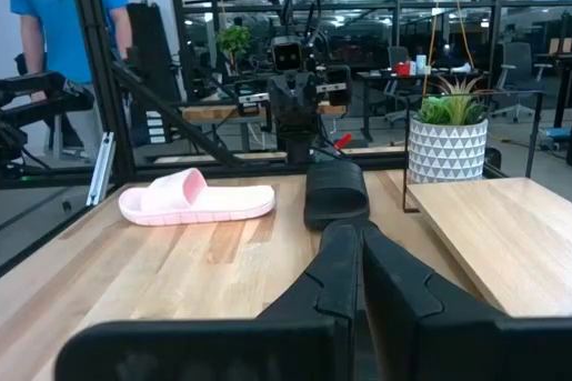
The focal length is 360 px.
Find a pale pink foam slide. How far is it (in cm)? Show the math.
Location: (179, 201)
Edge pixels: (119, 201), (273, 190)
Span in the image = √((273 − 119)² + (201 − 190)²) = 154 px
Physical span ≈ 24.0 cm
Depth = focal length × physical span / span in the image = 360 × 24.0 / 154 = 56.1 cm
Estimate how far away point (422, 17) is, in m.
4.700
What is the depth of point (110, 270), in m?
0.434
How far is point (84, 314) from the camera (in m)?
0.359
